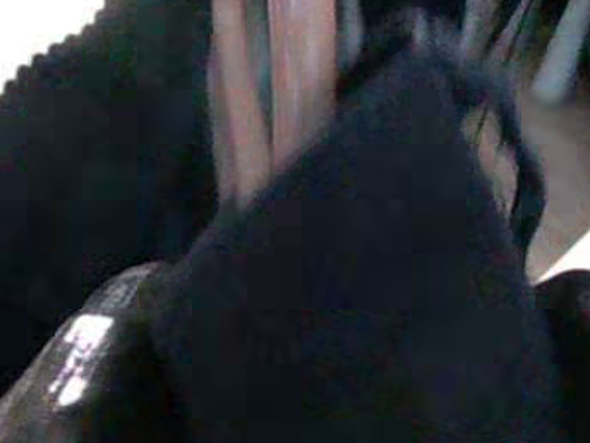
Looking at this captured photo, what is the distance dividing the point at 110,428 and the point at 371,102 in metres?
0.041

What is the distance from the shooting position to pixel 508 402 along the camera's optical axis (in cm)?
7.3

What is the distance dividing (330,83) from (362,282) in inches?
0.83

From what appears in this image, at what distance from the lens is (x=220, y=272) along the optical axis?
6.8cm

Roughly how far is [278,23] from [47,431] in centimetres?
5.3

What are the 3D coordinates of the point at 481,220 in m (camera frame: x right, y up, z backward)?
(0.020, 0.000, -0.074)

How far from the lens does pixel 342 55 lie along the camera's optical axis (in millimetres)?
80

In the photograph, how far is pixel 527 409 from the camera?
0.073m

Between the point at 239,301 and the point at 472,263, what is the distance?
25mm

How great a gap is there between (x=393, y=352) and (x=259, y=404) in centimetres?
1.5

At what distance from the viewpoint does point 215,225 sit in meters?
0.070

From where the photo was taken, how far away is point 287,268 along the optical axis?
7.0 centimetres

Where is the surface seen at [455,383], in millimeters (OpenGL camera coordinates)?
(17, -17, -74)

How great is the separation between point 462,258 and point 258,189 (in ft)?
0.075

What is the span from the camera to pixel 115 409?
0.217 feet

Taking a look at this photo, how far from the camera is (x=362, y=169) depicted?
71 mm

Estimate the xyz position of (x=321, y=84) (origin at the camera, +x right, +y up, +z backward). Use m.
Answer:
(0.003, 0.014, -0.074)

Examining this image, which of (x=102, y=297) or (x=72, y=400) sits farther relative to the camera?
(x=102, y=297)

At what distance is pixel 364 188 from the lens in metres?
0.071
